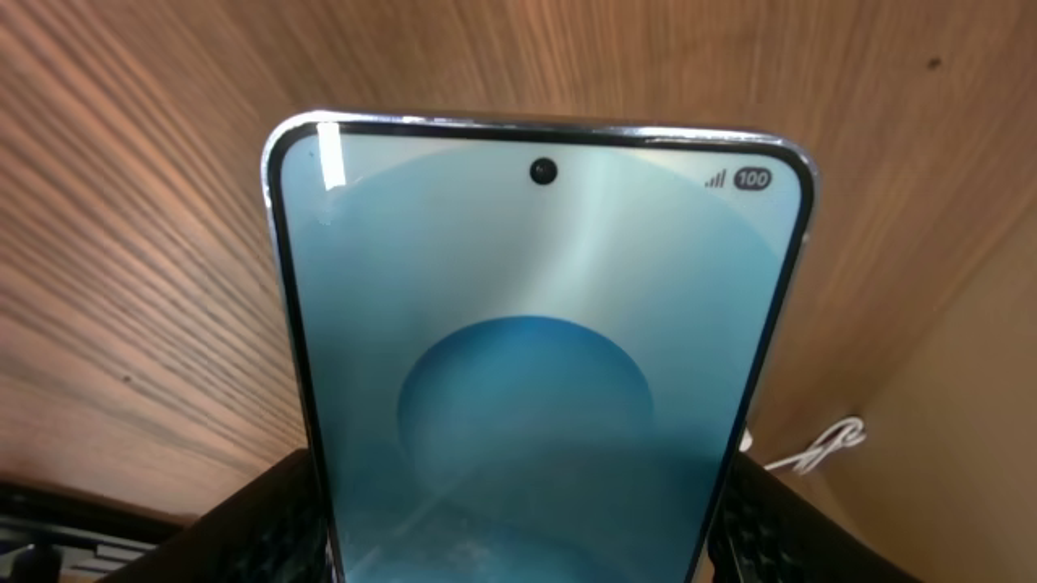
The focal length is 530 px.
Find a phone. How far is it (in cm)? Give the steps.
Position in the image: (535, 268)
Edges: (294, 345), (760, 364)
Span in the image = √((760 − 294)² + (364 − 345)²) = 466 px
Physical span ≈ 6.8 cm
Distance = focal length × physical span / span in the image = 530 × 6.8 / 466 = 7.7 cm
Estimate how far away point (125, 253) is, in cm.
21.1
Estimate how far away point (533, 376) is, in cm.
7.9
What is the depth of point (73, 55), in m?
0.155
